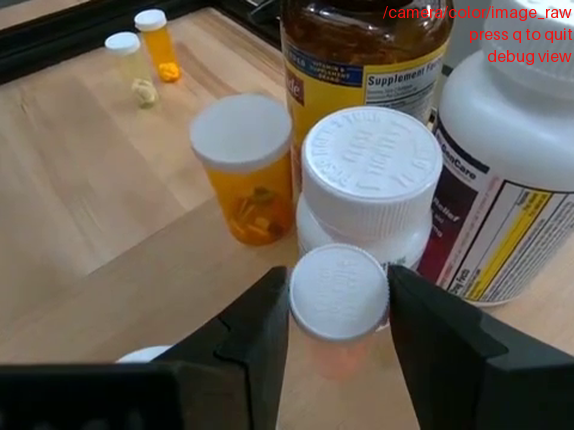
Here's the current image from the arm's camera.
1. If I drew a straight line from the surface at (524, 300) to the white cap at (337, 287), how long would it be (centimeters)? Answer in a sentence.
It comes to 13.2 centimeters.
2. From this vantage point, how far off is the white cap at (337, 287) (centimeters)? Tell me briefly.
Approximately 10.0 centimeters.
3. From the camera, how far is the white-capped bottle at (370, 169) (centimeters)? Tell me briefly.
11.4 centimeters.
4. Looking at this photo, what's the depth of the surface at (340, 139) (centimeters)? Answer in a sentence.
I'd say 12.1 centimeters.
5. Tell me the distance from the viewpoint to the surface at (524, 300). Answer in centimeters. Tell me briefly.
18.1 centimeters from the camera.
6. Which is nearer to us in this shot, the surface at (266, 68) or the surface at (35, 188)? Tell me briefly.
Closer: the surface at (35, 188)
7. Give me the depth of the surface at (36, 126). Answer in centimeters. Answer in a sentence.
That's 35.8 centimeters.
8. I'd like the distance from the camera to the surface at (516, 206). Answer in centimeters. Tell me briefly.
Maybe 12.1 centimeters.
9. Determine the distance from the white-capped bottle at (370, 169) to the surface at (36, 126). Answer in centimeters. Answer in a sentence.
It comes to 35.5 centimeters.
